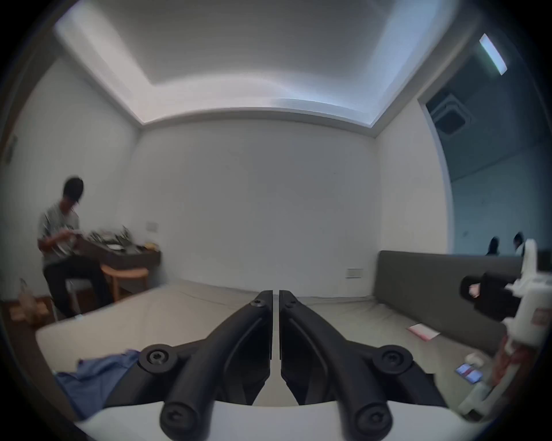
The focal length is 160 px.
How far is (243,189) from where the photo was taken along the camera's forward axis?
4.993 feet

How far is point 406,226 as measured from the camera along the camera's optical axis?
113.0 centimetres

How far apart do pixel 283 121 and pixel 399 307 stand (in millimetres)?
2149

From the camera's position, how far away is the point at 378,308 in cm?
108.9

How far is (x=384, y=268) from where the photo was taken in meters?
1.29

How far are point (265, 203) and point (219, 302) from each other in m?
0.94

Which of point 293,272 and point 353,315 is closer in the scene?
point 353,315

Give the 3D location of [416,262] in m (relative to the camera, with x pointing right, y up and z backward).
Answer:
(1.043, -0.305, -0.897)

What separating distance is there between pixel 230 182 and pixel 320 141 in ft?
3.46

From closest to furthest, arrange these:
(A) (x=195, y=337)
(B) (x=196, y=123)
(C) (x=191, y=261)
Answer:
(A) (x=195, y=337), (C) (x=191, y=261), (B) (x=196, y=123)

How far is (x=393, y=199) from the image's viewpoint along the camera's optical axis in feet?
4.37

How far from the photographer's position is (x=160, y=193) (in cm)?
150.7

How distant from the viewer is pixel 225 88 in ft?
4.75

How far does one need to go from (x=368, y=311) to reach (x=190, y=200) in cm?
191.3

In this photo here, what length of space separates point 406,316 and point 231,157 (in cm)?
213.9

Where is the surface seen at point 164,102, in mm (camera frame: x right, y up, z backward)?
(-1526, 1612, -1480)

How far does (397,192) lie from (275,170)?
1.22m

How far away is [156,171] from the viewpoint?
5.051 ft

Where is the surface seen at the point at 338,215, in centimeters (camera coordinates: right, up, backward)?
(59.9, 5.6, -150.5)

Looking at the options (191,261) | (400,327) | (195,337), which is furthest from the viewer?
(191,261)

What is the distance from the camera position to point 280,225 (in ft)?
4.88

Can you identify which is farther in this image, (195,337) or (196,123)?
(196,123)
